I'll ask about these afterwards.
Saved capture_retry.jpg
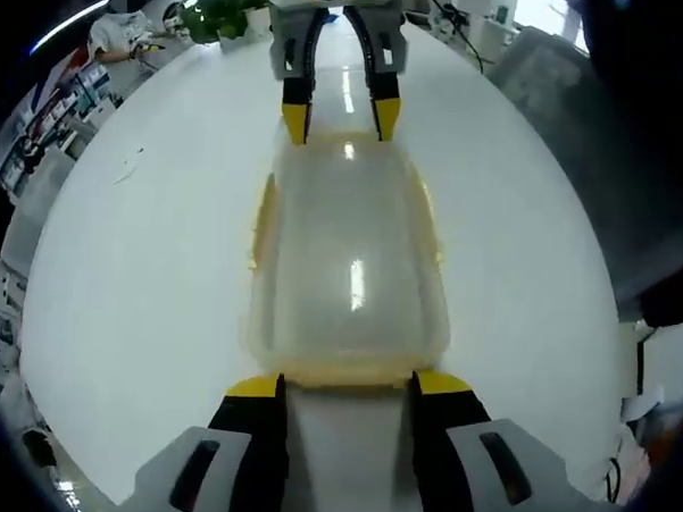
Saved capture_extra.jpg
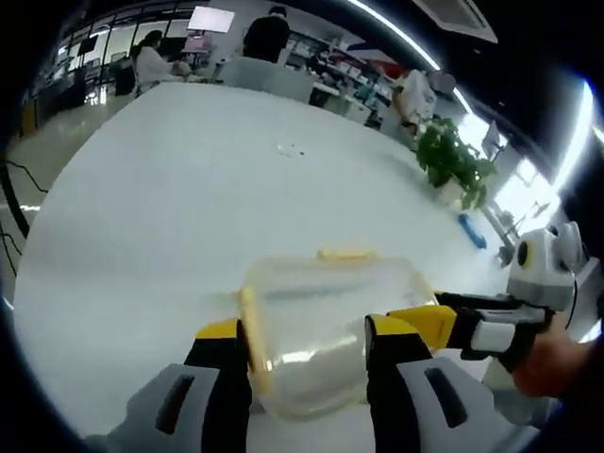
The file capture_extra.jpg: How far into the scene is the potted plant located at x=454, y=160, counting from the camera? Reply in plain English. Somewhere near 51.8cm.
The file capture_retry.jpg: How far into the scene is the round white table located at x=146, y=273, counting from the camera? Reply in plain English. About 16.0cm from the camera.
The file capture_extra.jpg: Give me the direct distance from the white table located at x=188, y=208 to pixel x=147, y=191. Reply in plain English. ~7.0cm
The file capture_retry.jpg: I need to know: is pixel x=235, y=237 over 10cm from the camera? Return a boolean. True
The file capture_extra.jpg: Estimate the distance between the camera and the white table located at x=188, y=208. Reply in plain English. I'd estimate 21.0cm.
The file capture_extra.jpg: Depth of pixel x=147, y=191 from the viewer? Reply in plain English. Around 19.6cm.
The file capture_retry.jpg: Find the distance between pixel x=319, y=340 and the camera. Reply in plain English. Pixel x=319, y=340 sits about 12.7cm away.
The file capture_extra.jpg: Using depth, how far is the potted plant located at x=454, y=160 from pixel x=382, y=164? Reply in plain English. Estimated: 26.5cm.
